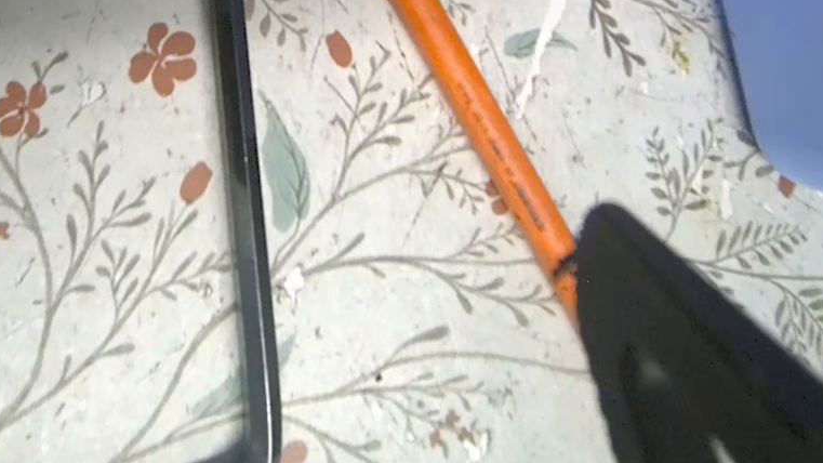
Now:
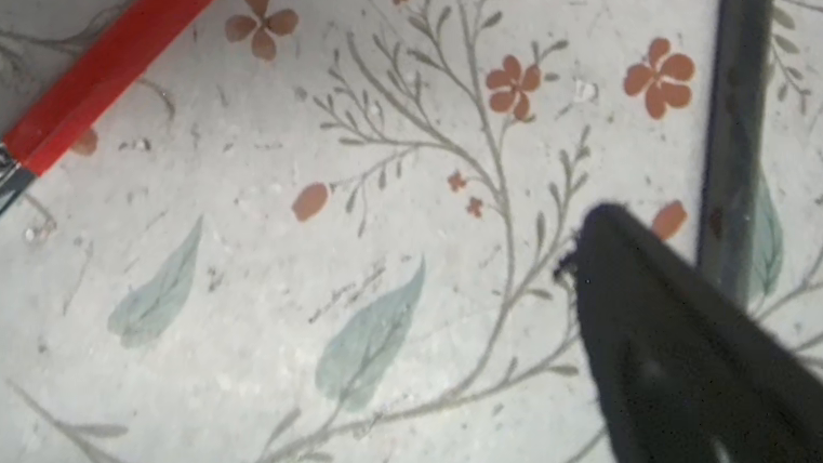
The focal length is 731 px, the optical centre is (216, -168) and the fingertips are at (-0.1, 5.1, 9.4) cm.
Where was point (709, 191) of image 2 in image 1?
[228, 144]
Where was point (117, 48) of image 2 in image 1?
out of view
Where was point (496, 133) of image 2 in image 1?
[11, 156]
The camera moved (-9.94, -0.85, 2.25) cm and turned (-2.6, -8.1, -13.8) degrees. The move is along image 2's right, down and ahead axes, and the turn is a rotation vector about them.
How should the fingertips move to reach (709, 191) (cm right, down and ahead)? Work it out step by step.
Same point in image 1: (228, 144)
Lens distortion: small
Corrected for the turn = (228, 144) rotated by (2.6, 8.1, 13.8) degrees = (260, 114)
Shift in x = 260 - 709 = -449 px
Pixels from centre = 260 - 216 = 44 px
Depth = (focal length · move right - pixels from centre · move ahead) / shift = (731 · (-9.94) - 44 · 2.25) / (-449) = (-7266.14 - 99) / (-449) = -7365.14 / (-449) = 16.4 cm
Right of the camera ≈ 11.1 cm
Down from the camera ≈ 7.6 cm
Offset = (right, down, depth) - fingertips = (11.1, 7.6, 16.4) - (-0.1, 5.1, 9.4) = (11.2, 2.5, 7.0) cm
Would closing now pinch that exact spot? no
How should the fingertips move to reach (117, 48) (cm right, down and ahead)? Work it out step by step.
Same point in image 1: out of view, so can't triangulate
Depth ≈ 13.9 cm
Right of the camera ≈ -1.9 cm
Down from the camera ≈ 3.8 cm
Offset = (right, down, depth) - fingertips = (-1.9, 3.8, 13.9) - (-0.1, 5.1, 9.4) = (-1.8, -1.3, 4.5) cm
Would closing now pinch that exact spot? no
